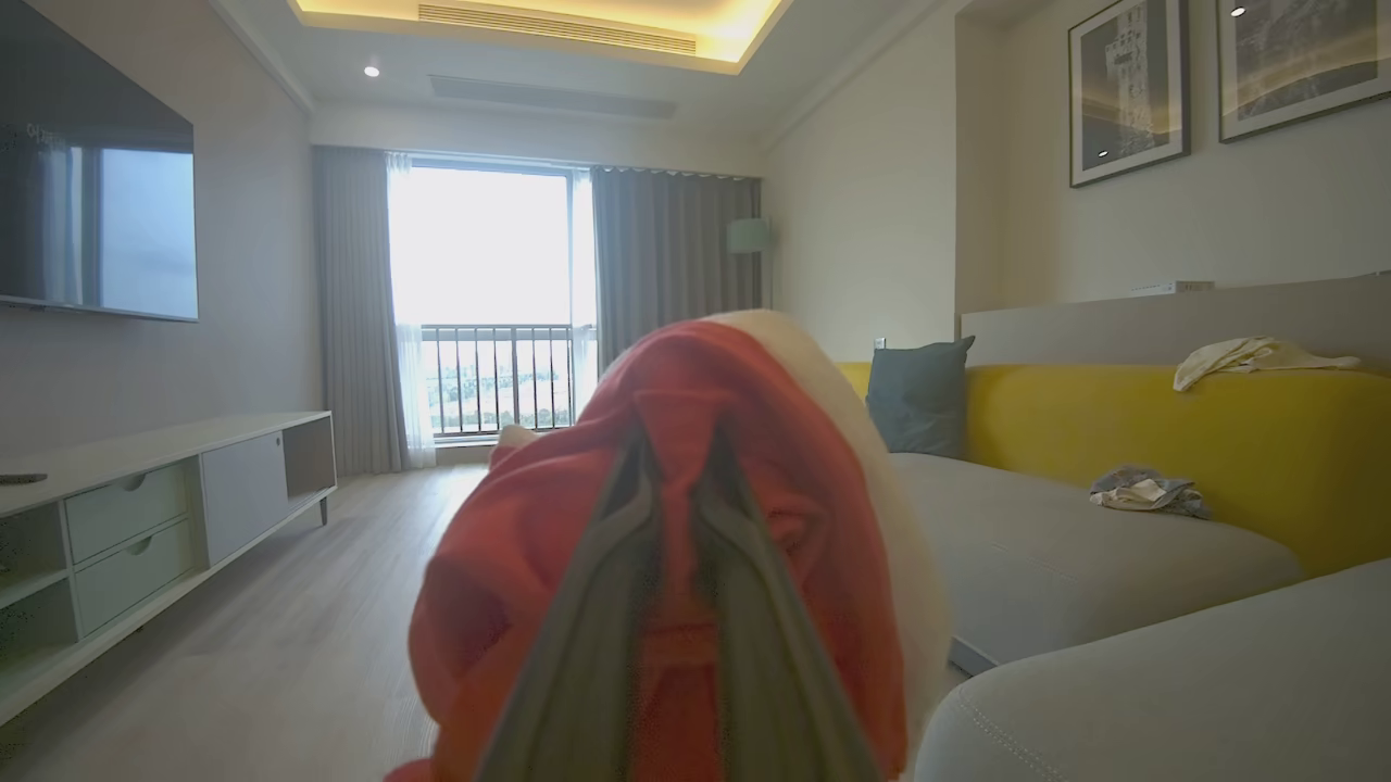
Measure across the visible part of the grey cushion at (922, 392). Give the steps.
Actual size ≈ 36.1 cm
Endpoints: (868, 388), (966, 397)
Size in pixels = √((966 - 868)² + (397 - 388)²) = 98 px
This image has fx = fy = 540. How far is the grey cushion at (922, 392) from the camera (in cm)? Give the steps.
Depth = focal length · actual size / size in pixels = 540 · 36.1 / 98 = 198.9 cm
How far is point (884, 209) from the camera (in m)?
2.684
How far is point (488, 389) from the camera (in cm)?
356.6
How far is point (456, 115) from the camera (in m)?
3.246
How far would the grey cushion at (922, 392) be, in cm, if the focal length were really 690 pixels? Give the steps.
Depth = focal length · actual size / size in pixels = 690 · 36.1 / 98 = 254.2 cm
